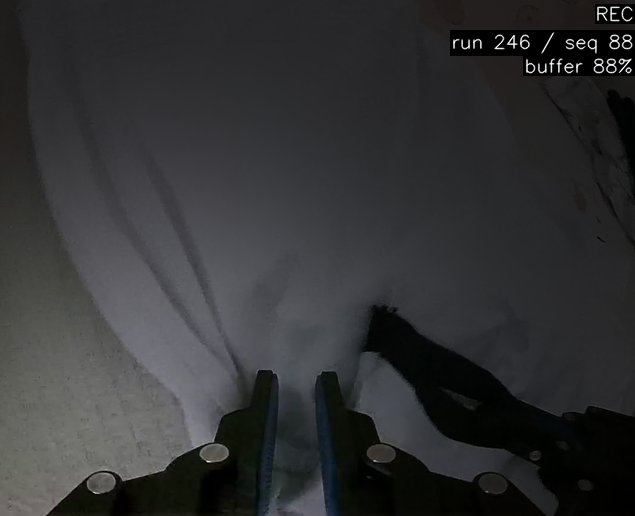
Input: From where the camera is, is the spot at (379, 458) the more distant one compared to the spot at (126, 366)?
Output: No.
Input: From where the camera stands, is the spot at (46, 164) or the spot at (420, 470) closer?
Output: The spot at (420, 470).
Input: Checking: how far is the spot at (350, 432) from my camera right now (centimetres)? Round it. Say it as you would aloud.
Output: Ten centimetres.
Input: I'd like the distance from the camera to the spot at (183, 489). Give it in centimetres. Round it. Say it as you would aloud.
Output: Seven centimetres.
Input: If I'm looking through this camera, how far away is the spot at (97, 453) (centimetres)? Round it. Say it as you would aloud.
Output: Twelve centimetres.
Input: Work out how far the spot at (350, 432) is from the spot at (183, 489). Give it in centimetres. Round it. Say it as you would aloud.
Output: Five centimetres.
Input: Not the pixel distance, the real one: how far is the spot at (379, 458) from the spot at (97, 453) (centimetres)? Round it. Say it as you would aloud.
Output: Twelve centimetres.
